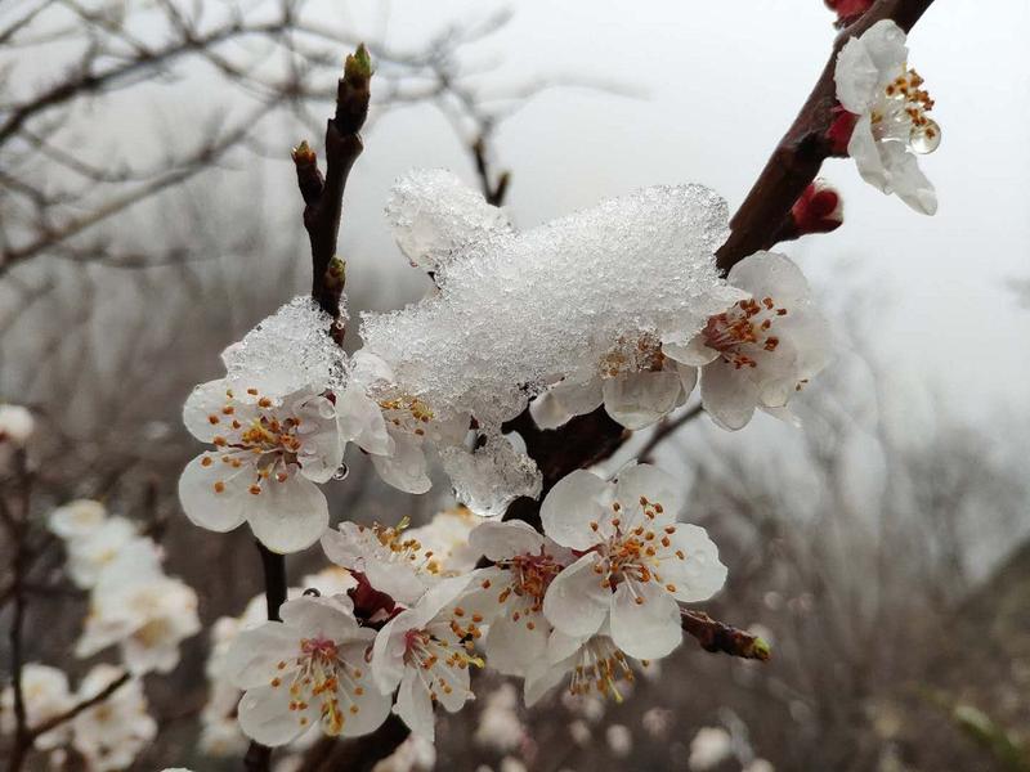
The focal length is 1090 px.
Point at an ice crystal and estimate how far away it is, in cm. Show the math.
Pixel: (545, 292)
Endpoints: (367, 346), (722, 238)
Size in pixels = √((722 - 367)² + (346 - 238)²) = 371 px
Actual size ≈ 5.1 cm
Distance from the camera = focal length · actual size / size in pixels = 1090 · 5.1 / 371 = 15.0 cm
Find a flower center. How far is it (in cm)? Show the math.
Pixel: (255, 440)
Endpoints: (222, 408), (290, 471)
Size in pixels = √((290 - 222)² + (471 - 408)²) = 93 px
Actual size ≈ 1.3 cm
Distance from the camera = focal length · actual size / size in pixels = 1090 · 1.3 / 93 = 15.2 cm
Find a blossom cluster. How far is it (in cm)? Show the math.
Pixel: (479, 611)
Endpoints: (220, 677), (711, 542)
Size in pixels = √((711 - 220)² + (677 - 542)²) = 509 px
Actual size ≈ 7.5 cm
Distance from the camera = focal length · actual size / size in pixels = 1090 · 7.5 / 509 = 16.1 cm
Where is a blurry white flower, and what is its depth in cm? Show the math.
Pixel: (889, 115)
Endpoints: (868, 30), (912, 207)
Size in pixels = √((912 - 868)² + (207 - 30)²) = 182 px
Actual size ≈ 2.6 cm
Distance from the camera = focal length · actual size / size in pixels = 1090 · 2.6 / 182 = 15.6 cm
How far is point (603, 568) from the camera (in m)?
0.157
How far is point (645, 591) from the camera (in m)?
0.160
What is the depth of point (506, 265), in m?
0.152
